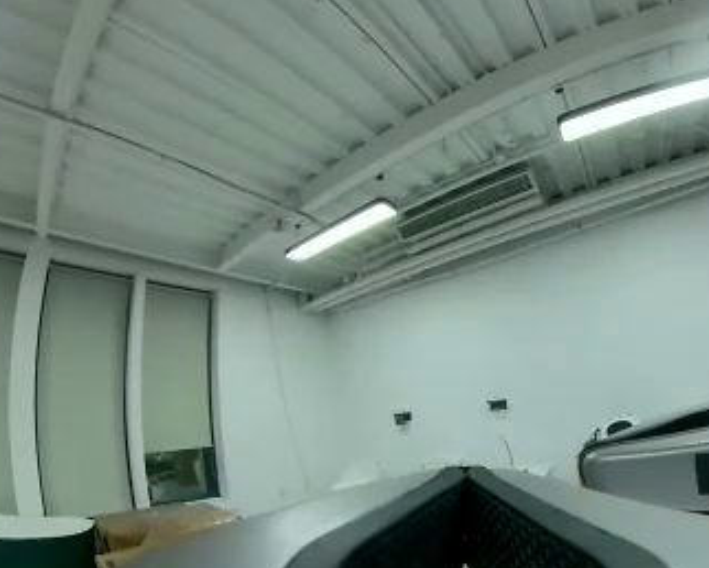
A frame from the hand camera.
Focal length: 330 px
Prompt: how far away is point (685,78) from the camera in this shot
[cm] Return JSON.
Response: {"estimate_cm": 103.5}

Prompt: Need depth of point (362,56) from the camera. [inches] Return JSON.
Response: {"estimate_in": 64.4}

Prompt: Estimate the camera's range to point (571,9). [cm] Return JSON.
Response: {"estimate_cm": 118.0}

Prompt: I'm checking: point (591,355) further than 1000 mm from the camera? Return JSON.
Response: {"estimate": true}

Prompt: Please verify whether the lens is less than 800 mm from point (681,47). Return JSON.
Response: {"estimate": false}

